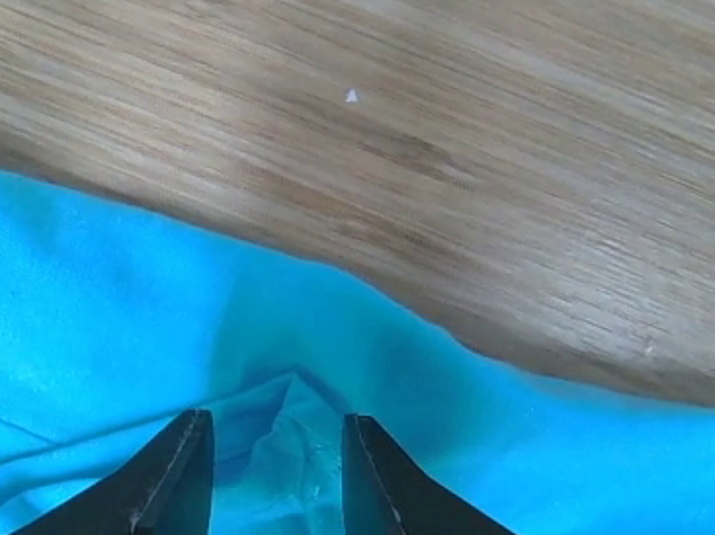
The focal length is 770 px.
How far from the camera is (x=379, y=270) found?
0.15 meters

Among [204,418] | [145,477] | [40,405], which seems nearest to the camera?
[145,477]

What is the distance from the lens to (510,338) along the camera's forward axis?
6.08 inches

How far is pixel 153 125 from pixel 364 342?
0.06 meters

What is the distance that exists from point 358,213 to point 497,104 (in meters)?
0.03

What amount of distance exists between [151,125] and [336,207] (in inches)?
1.57

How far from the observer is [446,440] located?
0.485ft

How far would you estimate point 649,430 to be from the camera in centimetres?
14.6

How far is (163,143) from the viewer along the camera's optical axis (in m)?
0.15

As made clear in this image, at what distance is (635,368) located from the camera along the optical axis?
154mm

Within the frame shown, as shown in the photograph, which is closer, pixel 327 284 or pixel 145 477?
pixel 145 477

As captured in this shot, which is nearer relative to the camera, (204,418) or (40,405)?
(204,418)

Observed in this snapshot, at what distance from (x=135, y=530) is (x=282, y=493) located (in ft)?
0.24

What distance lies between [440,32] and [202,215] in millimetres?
57

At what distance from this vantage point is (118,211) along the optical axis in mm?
149

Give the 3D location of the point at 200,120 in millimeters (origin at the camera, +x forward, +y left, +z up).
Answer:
(149, 31, 28)

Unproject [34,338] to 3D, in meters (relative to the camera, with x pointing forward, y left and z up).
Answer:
(0.151, 0.067, -0.015)

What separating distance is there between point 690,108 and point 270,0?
0.253 ft

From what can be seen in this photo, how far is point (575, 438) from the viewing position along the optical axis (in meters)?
0.15

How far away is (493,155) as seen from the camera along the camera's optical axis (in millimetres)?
147

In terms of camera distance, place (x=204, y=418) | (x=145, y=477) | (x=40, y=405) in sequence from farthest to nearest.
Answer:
(x=40, y=405) → (x=204, y=418) → (x=145, y=477)

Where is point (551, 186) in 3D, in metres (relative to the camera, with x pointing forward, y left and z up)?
(0.147, -0.036, 0.015)
